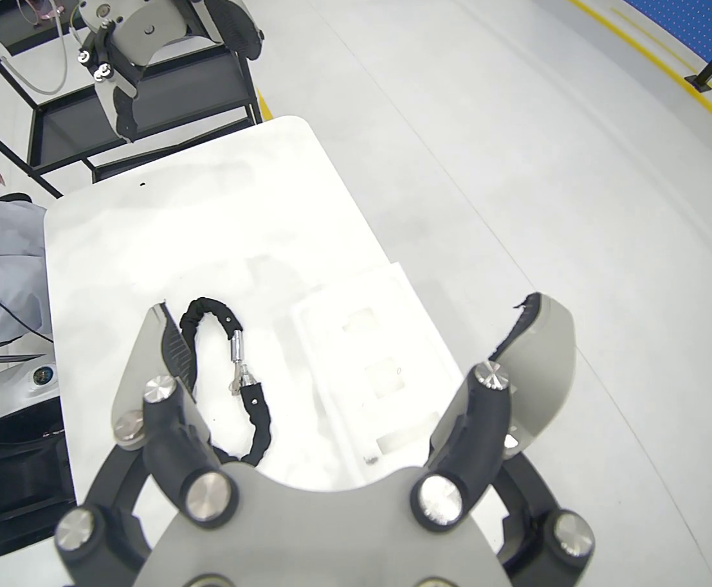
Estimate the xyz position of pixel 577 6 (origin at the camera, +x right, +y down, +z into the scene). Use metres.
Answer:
(1.562, -2.007, 1.975)

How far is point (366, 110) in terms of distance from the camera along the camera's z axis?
151.1cm

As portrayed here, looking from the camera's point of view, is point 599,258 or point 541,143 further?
point 541,143

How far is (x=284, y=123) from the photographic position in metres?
0.664

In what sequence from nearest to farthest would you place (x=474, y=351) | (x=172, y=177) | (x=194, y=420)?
(x=194, y=420) → (x=172, y=177) → (x=474, y=351)

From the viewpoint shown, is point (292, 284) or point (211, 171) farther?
point (211, 171)

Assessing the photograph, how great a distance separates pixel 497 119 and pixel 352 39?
0.983m

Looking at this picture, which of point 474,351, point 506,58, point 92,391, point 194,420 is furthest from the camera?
point 506,58

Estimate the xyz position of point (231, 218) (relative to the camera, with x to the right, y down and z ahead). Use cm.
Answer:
(-24.3, -14.5, 57.8)

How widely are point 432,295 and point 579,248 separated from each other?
672 millimetres

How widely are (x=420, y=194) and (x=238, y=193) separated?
934 mm

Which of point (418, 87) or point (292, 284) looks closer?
point (292, 284)

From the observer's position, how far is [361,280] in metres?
0.504

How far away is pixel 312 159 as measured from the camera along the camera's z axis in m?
0.631

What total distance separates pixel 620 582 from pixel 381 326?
1.203m

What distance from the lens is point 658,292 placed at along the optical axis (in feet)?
3.995

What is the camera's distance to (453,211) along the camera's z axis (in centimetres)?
131.8

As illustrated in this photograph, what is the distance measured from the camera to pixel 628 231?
131.6 cm

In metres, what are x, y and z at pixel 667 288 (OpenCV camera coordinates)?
(1.271, -0.019, 1.225)

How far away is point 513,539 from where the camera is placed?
75 millimetres

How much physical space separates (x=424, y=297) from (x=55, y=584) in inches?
49.63

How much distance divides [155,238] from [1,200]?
62.8 centimetres

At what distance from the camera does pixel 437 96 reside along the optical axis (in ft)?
5.151
